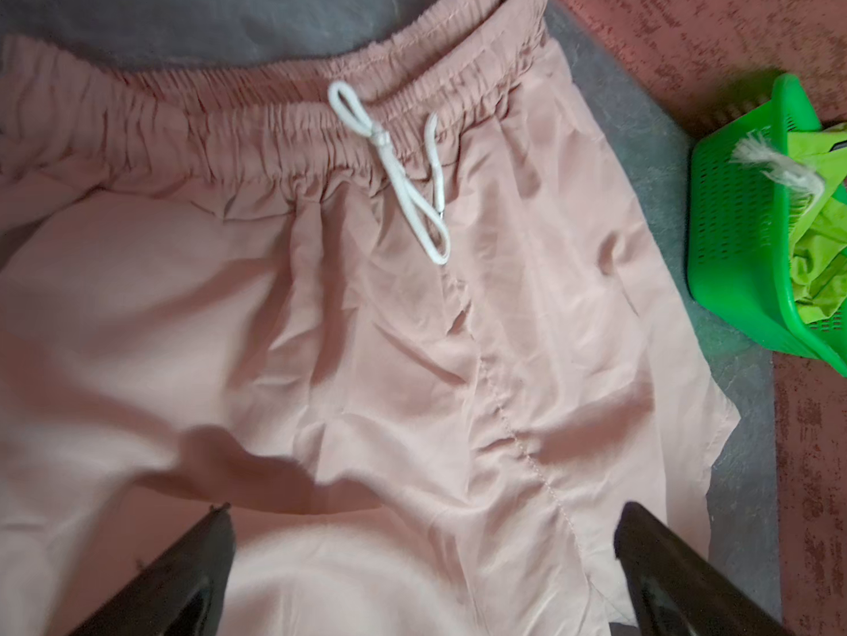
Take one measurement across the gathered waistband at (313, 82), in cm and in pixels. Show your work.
Real size ≈ 28.4 cm
Edge pixels: (2, 131), (531, 49)
Size in the image = √((531 − 2)² + (131 − 49)²) = 535 px
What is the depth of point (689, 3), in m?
0.359
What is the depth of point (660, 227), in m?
0.427
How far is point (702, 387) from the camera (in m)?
0.414
